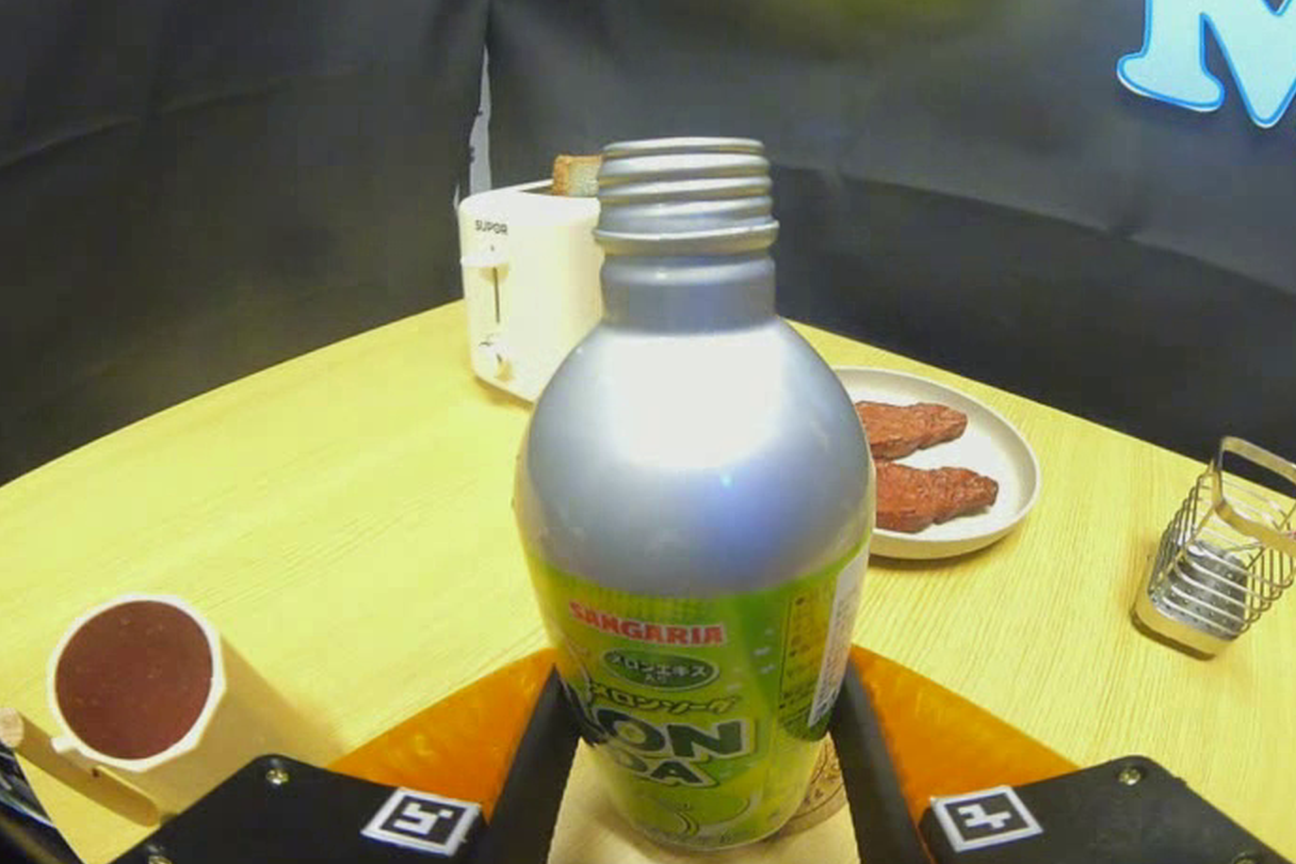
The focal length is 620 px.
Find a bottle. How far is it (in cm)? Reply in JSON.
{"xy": [694, 507], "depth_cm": 8.0}
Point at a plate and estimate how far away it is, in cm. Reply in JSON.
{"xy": [991, 439], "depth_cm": 36.6}
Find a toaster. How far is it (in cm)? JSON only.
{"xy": [528, 283], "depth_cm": 38.4}
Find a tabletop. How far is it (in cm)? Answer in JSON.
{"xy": [311, 507], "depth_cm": 33.5}
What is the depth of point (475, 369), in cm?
45.6
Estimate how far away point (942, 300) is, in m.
0.57
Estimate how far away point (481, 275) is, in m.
0.40
